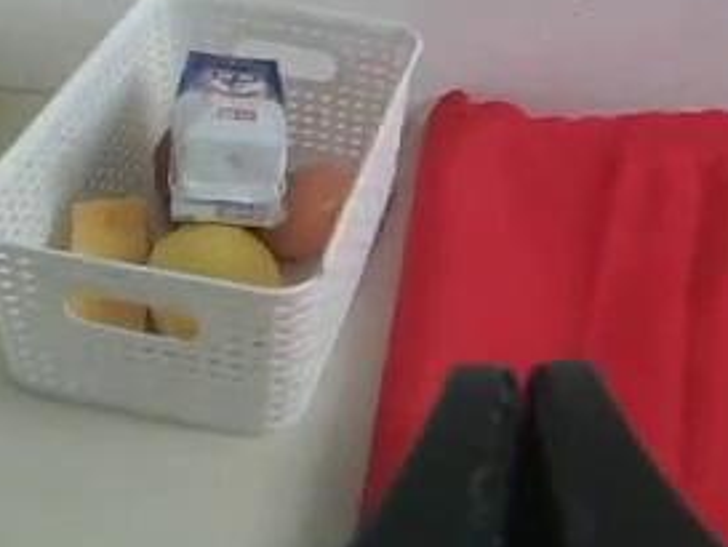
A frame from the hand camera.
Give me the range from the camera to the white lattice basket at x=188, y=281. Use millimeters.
Roughly 513 mm.
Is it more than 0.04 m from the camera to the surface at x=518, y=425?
Yes.
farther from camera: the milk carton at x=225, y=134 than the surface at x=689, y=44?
No.
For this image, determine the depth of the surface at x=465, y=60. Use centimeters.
Roughly 72.3 cm.
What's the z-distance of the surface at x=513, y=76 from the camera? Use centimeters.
Roughly 72.7 cm.
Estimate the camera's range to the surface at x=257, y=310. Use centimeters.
Roughly 51.7 cm.
